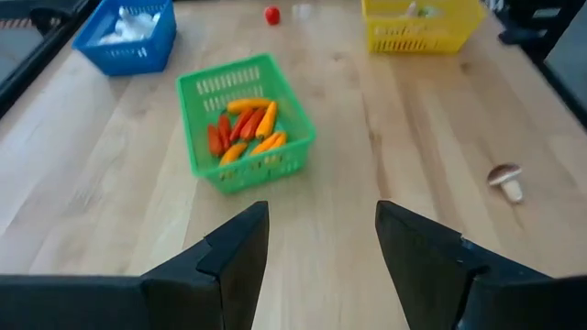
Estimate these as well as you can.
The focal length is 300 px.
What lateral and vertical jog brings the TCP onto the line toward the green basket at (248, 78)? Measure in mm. left by 69 millimetres, up by 35 millimetres
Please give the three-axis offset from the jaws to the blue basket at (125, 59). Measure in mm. left by 253 millimetres, up by 58 millimetres, forward by 347 millimetres
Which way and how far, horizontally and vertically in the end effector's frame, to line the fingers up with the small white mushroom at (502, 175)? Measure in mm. right by 179 millimetres, down by 43 millimetres
